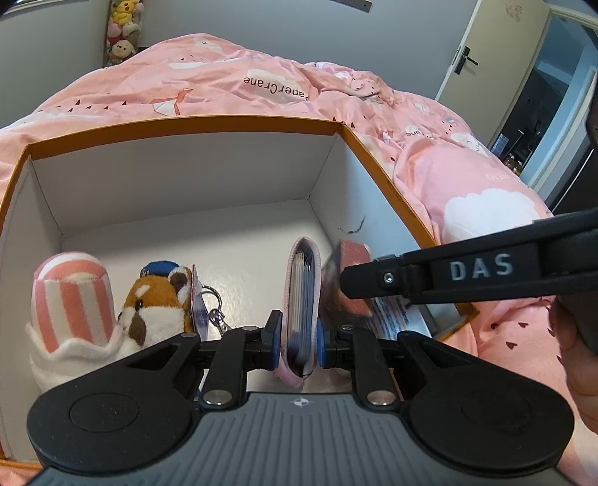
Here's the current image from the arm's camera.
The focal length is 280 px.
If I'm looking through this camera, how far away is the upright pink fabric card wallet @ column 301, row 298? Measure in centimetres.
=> approximately 14.4 centimetres
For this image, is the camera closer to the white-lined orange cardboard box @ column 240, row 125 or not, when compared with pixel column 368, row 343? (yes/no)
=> no
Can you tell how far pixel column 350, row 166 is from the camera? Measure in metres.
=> approximately 0.266 metres
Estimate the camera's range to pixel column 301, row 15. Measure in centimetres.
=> approximately 143.7 centimetres
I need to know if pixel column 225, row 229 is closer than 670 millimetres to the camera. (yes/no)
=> yes
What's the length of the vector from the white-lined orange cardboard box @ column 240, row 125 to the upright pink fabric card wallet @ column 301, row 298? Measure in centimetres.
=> approximately 15.9 centimetres
